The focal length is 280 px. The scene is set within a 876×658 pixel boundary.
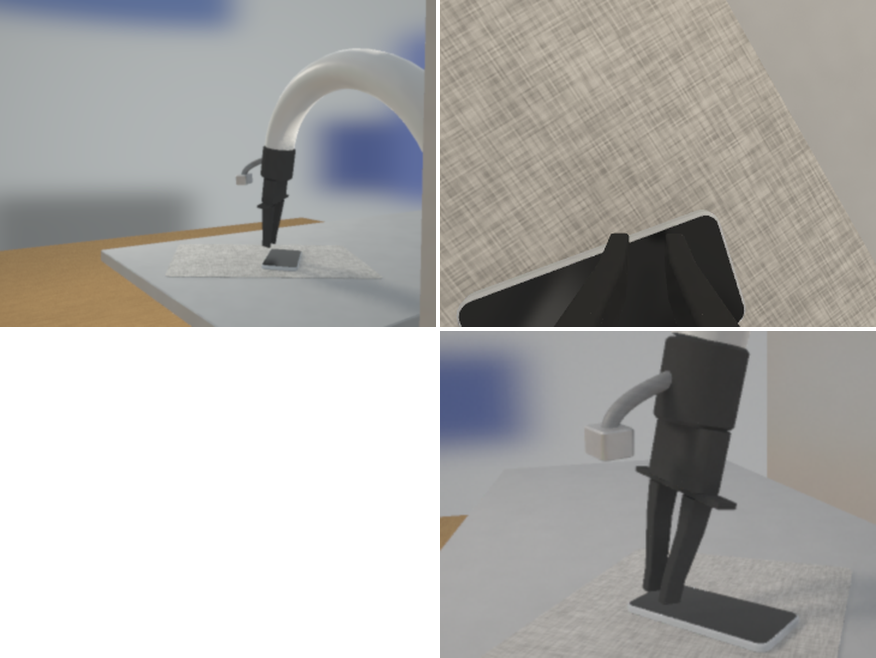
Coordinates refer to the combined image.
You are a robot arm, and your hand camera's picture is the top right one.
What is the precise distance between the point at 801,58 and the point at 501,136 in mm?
192

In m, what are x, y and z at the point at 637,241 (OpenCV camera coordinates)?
(-0.012, 0.045, 0.161)

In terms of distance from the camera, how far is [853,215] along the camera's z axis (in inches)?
7.76

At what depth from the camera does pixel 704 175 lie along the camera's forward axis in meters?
0.174

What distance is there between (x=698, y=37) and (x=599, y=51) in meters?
0.061

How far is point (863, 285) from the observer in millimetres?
200

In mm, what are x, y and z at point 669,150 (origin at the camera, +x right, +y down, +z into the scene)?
(7, -8, 169)

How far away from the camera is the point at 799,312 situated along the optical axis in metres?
0.193

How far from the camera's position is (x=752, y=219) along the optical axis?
0.182 metres

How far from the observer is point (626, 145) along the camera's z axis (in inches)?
6.46

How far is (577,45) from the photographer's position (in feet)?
0.508

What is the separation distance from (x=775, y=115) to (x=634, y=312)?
149 mm

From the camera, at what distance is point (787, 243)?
0.187m

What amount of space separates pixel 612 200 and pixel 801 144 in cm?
12.8
